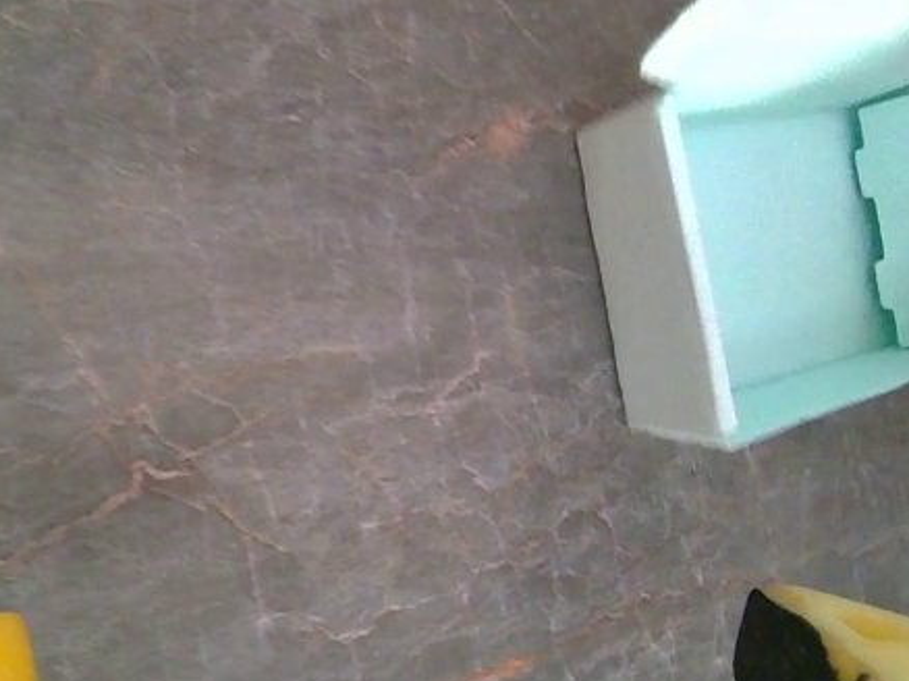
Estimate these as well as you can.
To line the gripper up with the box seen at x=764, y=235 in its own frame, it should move 141 mm to the right and 27 mm down.
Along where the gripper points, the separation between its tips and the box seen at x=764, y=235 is 218 mm.
